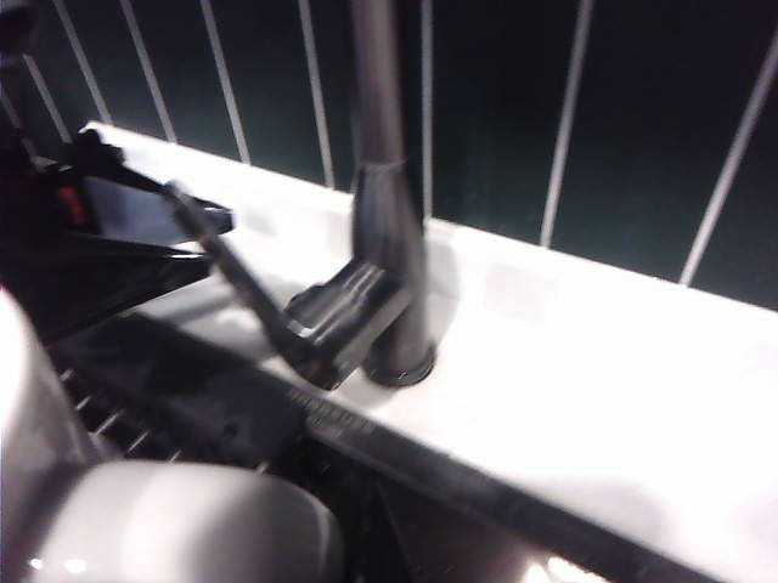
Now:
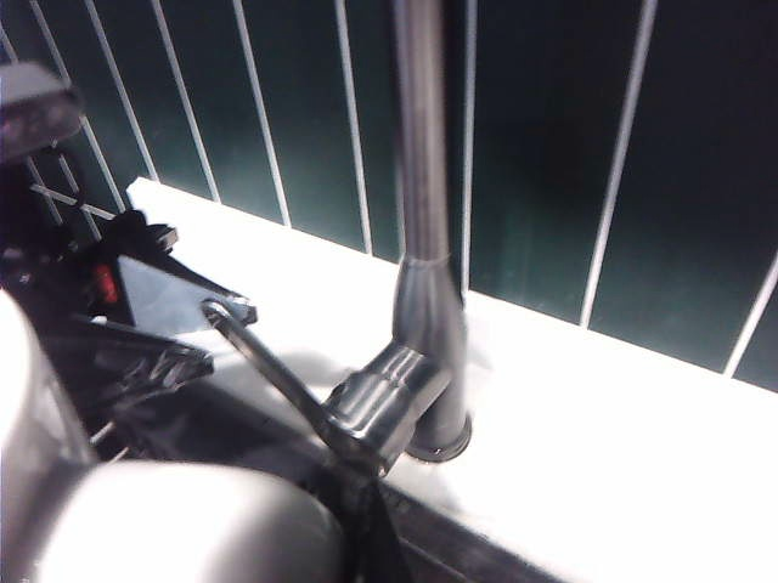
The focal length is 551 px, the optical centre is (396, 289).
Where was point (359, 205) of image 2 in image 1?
[317, 134]
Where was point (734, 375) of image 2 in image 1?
[691, 284]
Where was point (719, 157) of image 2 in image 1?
[672, 51]
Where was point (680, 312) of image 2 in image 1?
[637, 223]
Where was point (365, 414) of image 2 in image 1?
[323, 323]
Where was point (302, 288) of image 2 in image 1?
[263, 227]
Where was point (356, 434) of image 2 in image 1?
[313, 341]
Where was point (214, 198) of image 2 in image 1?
[170, 138]
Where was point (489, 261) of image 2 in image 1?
[450, 184]
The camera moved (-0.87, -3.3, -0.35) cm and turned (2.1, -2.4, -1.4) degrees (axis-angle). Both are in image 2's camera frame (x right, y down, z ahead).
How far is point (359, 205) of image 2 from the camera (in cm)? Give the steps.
Match in image 1: (317, 134)
Lens distortion: small
Corrected for the turn = (317, 134) rotated by (-2.1, 2.4, 1.4) degrees = (345, 155)
Disparity in y = 155 - 205 = -50 px
Pixels from centre = 155 - 289 = -134 px
Depth = (focal length * move down - pixels from centre * move ahead) / disparity = (551 * (-3.3) - (-134) * (-0.35)) / (-50) = (-1818.3 - 46.9) / (-50) = -1865.2 / (-50) = 37.3 cm
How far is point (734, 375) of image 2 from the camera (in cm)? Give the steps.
Match in image 1: (691, 284)
Lens distortion: small
Corrected for the turn = (691, 284) rotated by (-2.1, 2.4, 1.4) degrees = (721, 312)
Disparity in y = 312 - 375 = -63 px
Pixels from centre = 312 - 289 = 23 px
Depth = (focal length * move down - pixels from centre * move ahead) / disparity = (551 * (-3.3) - 23 * (-0.35)) / (-63) = (-1818.3 - (-8.05)) / (-63) = -1810.25 / (-63) = 28.7 cm
